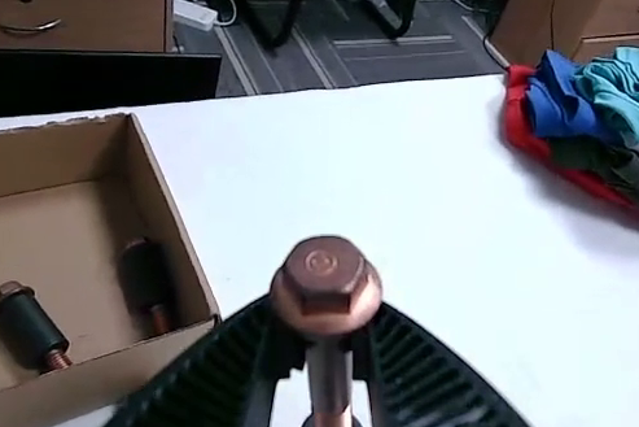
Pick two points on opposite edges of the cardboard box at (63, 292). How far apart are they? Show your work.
True size ≈ 15.9 cm
Opposite edges: (40, 126), (81, 413)
Size in the image = √((81 - 40)² + (413 - 126)²) = 290 px
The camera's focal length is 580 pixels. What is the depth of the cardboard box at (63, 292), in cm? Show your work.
Depth = focal length · true size / size in the image = 580 · 15.9 / 290 = 31.8 cm
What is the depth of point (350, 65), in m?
1.750
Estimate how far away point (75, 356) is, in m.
0.297
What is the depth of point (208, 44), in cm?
165.2
